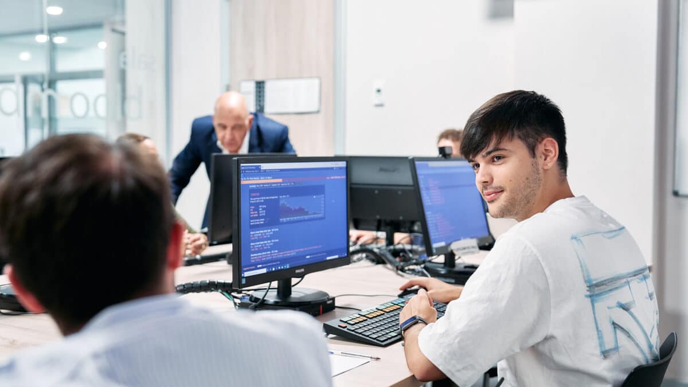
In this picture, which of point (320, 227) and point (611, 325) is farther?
point (320, 227)

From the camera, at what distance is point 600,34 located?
340 centimetres

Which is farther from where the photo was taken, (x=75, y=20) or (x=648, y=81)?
(x=75, y=20)

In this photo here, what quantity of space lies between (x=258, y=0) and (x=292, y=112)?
88cm

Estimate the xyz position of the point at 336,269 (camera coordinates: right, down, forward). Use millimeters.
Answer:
(-29, 307, 2754)

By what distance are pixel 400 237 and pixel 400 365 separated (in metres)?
1.77

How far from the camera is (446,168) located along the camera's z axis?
99.1 inches

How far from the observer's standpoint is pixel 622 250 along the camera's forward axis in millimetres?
1462

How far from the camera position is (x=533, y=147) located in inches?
61.6

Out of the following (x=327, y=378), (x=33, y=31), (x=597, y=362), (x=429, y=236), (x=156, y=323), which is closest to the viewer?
(x=156, y=323)

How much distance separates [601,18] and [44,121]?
10.9 feet

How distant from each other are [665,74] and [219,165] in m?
2.22

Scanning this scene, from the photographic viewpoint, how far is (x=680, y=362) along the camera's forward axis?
331 centimetres

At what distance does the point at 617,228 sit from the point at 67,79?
3.89m

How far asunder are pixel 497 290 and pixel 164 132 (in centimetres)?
436

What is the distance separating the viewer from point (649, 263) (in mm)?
3287

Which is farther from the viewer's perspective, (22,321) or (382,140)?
(382,140)

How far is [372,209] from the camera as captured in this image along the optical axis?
3086mm

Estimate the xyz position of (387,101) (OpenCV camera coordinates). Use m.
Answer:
(0.28, -0.60, 4.45)

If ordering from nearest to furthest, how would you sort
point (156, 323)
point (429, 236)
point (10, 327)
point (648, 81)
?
point (156, 323) → point (10, 327) → point (429, 236) → point (648, 81)

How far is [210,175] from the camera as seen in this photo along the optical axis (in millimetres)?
2496

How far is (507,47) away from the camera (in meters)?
4.05

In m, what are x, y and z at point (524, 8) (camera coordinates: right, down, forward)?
(0.95, -0.98, 3.62)
